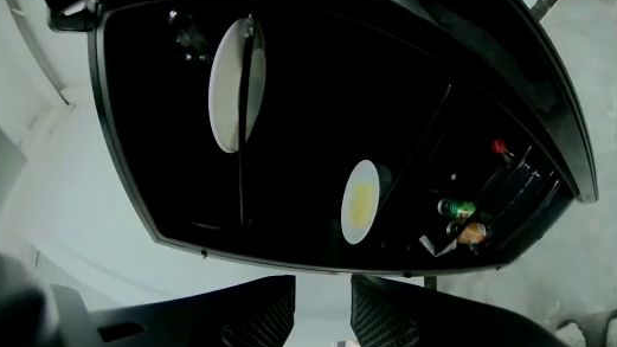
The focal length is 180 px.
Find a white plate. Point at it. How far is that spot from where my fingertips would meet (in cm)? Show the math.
Where the fingertips would meet: at (311, 273), depth ≈ 10.7 cm
White plate: at (365, 172), depth ≈ 31.6 cm
Ahead = object depth - fingertip depth = 31.6 - 10.7 = 20.9 cm
Right of the fingertips ≈ 8.4 cm
Down from the fingertips ≈ -8.4 cm
Distance = √(ahead² + right² + down²) = √(20.9² + 8.4² + (-8.4)²) = 24.0 cm
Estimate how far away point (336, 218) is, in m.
0.396
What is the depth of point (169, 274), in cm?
52.0
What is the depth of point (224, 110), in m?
0.149
